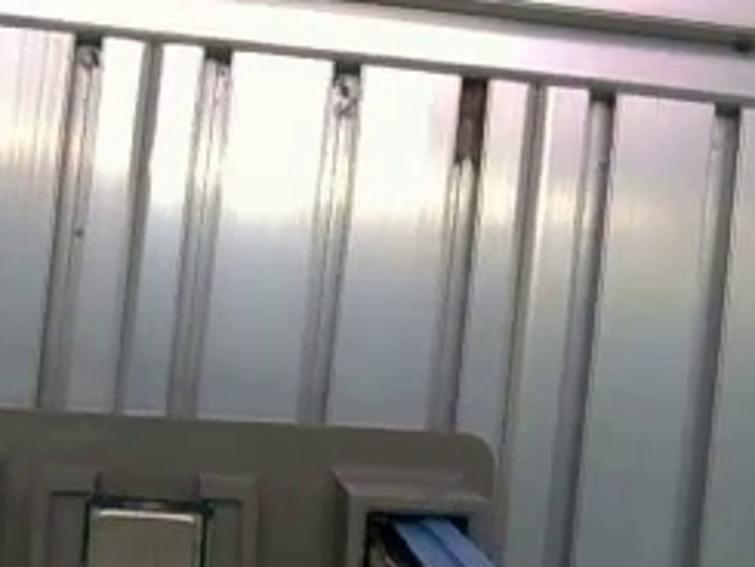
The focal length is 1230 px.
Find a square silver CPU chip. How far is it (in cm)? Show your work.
Pixel: (146, 550)
Edges: (85, 560), (202, 565)
Size in pixels = sqrt((202 - 85)**2 + (565 - 560)**2) = 117 px
Real size ~ 3.4 cm
Depth = focal length * real size / size in pixels = 1230 * 3.4 / 117 = 35.7 cm
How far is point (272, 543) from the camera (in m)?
0.36
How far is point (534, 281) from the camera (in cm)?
38.0
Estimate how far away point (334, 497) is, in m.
0.37
